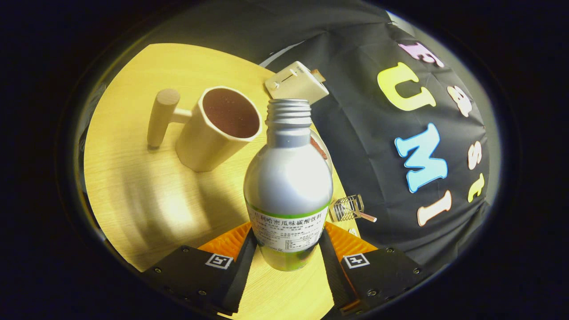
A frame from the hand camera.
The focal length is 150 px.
The point at (224, 125) sits 19 centimetres from the camera.
Seen from the camera, the point at (246, 75) lies at a depth of 40 centimetres.
Looking through the camera, the point at (316, 238) is about 11 centimetres away.
When the point at (171, 138) and the point at (384, 75) are compared by distance to the camera, the closer is the point at (171, 138).
The distance between the lens and the point at (242, 123) is 17 centimetres.
The depth of the point at (199, 177) is 17 centimetres.
